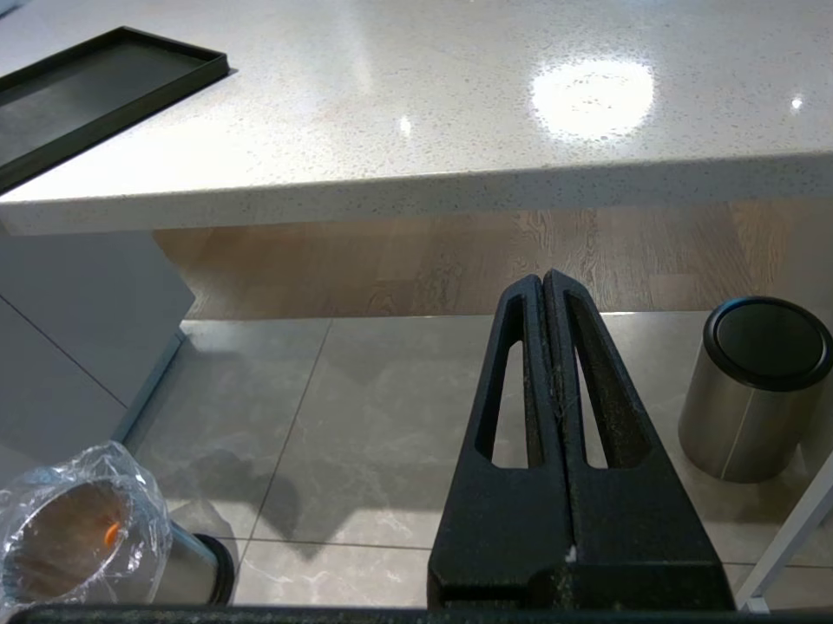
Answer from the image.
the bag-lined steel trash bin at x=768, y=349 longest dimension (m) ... 0.354
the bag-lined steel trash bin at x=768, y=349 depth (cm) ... 91.0
